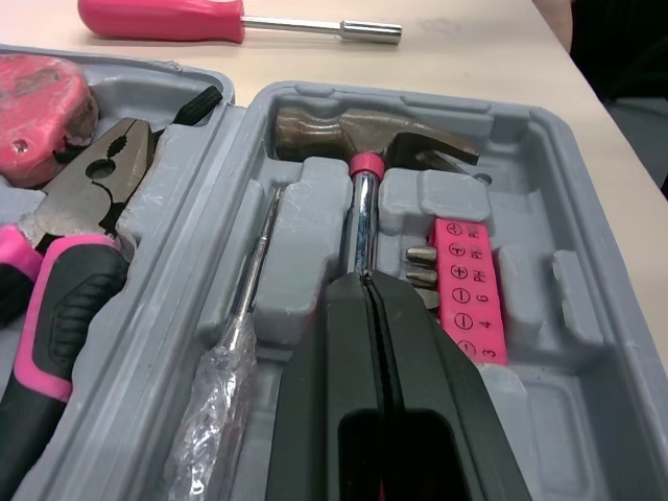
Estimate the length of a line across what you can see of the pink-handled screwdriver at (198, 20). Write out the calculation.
Actual size: about 16.5 cm
Edge pixels: (81, 19), (382, 23)
Apparent size = sqrt((382 - 81)^2 + (23 - 19)^2) = 301 px
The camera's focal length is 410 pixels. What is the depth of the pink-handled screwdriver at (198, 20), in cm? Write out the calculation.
Depth = focal length * actual size / apparent size = 410 * 16.5 / 301 = 22.5 cm
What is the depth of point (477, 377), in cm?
6.4
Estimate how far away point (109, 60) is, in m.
0.160
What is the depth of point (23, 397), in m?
0.087
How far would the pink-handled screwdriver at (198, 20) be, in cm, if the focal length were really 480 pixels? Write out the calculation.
Depth = focal length * actual size / apparent size = 480 * 16.5 / 301 = 26.3 cm
